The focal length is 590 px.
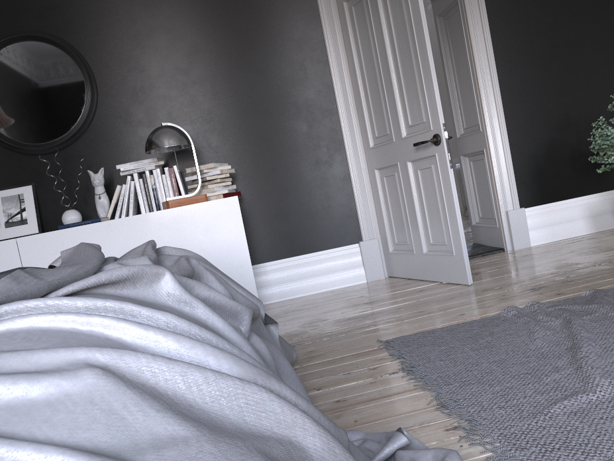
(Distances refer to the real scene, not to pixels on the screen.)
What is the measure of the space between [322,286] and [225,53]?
2.01 metres

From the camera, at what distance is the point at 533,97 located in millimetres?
4983

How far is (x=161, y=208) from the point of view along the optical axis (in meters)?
4.31

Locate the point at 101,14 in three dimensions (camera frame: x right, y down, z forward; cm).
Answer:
(-157, -165, 452)

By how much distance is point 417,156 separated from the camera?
162 inches

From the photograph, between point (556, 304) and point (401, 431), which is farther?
point (556, 304)

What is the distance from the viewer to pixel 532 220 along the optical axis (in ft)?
16.4

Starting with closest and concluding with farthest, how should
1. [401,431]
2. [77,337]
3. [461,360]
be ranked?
[77,337] < [401,431] < [461,360]

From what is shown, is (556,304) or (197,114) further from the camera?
(197,114)

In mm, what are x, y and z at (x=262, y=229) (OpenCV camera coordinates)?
(-357, -5, 4729)

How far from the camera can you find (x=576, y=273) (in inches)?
143

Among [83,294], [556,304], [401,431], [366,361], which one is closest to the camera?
[83,294]

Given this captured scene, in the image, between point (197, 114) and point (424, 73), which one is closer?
point (424, 73)

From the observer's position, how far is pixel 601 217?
5.07m

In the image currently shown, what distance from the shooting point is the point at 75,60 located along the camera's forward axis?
176 inches

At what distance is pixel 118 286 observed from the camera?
154 centimetres

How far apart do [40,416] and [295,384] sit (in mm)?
1335

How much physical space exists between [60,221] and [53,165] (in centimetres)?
43

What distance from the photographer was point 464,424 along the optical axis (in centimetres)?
183

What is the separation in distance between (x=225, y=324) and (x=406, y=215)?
301 centimetres

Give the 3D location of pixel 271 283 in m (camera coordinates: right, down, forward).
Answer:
(-0.29, 0.43, 4.73)

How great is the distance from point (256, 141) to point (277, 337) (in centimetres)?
254

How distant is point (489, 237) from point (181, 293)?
4.20 metres
